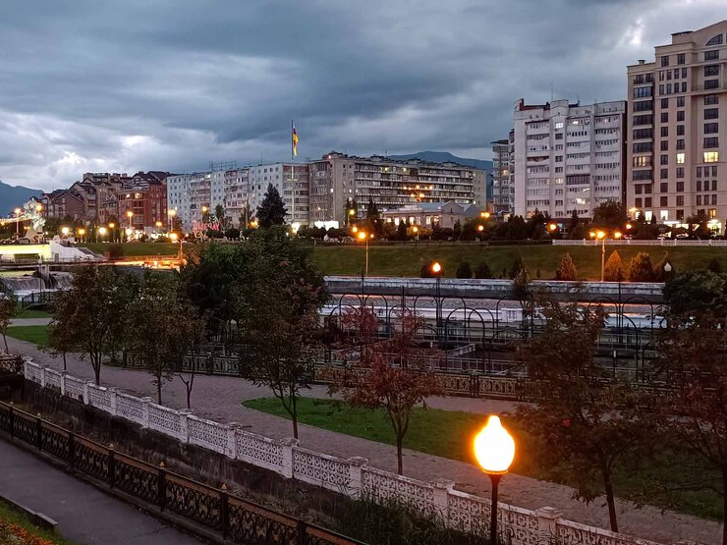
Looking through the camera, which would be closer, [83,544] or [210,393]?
[83,544]

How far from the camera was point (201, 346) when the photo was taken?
3444 cm

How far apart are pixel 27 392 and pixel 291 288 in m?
12.8

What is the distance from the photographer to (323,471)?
1599 cm

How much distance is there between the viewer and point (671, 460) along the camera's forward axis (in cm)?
1707

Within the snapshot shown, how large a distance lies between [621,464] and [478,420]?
19.9ft

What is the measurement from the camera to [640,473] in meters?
16.8

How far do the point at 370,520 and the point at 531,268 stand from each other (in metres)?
65.5

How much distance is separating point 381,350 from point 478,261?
211ft

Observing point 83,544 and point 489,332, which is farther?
point 489,332

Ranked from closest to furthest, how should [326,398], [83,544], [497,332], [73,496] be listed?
[83,544] < [73,496] < [326,398] < [497,332]

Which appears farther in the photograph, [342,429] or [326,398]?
[326,398]

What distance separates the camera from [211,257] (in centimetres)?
3857

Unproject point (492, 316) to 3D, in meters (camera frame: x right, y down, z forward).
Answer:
(7.08, 2.47, 44.19)

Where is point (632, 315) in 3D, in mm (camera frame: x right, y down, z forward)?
(15991, 2615, 48750)

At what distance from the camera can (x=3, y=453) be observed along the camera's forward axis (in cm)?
1816

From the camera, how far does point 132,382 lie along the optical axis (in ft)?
97.7

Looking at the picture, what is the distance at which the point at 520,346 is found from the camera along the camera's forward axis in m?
14.1

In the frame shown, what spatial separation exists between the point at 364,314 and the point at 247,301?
3.77m

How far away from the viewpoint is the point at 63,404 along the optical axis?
24823 mm

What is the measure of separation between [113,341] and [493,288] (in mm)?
39644

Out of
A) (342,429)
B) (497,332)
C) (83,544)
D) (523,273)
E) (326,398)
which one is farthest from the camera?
(523,273)

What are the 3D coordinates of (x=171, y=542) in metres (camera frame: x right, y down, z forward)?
(-3.32, 4.69, 13.19)
